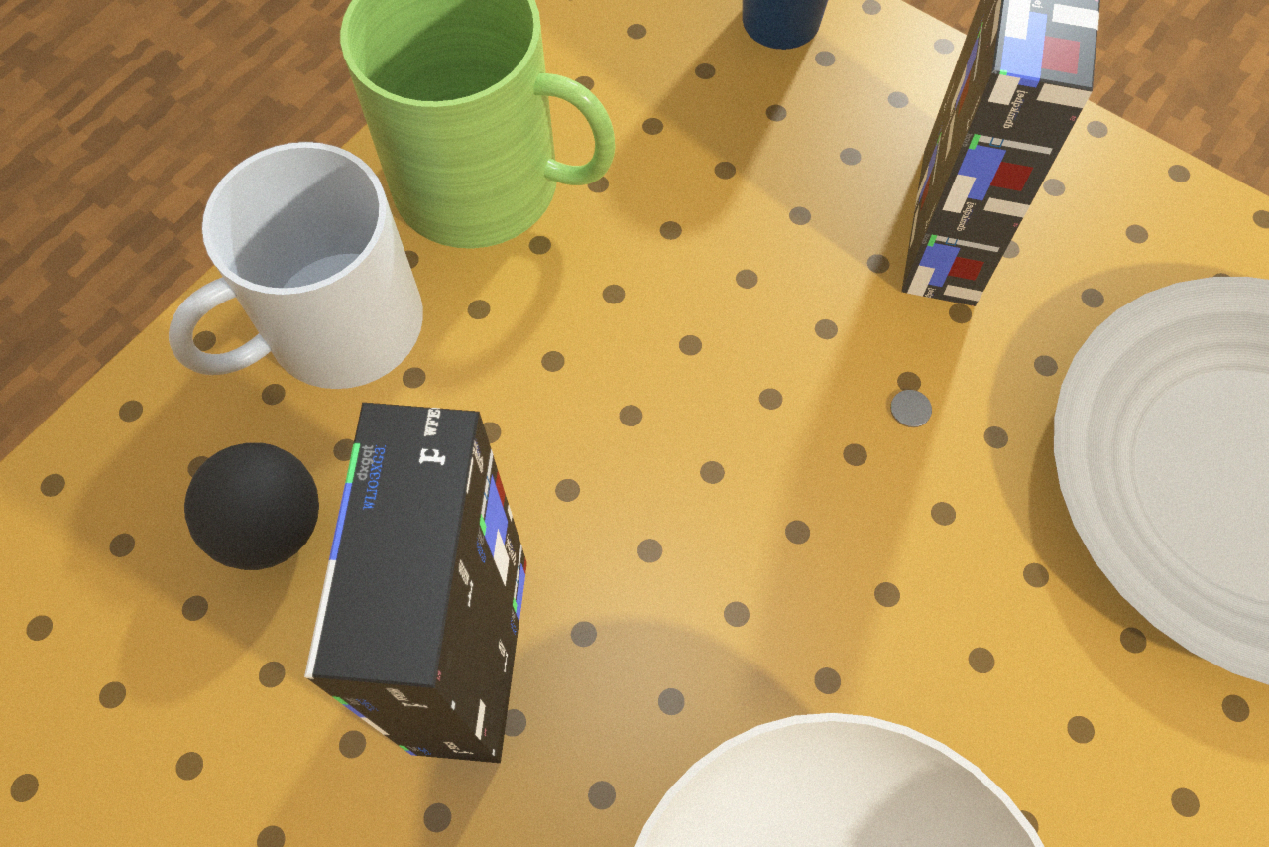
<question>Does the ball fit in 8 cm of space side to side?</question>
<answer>Yes.</answer>
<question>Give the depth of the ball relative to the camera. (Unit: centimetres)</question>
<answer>Roughly 46.5 cm.</answer>
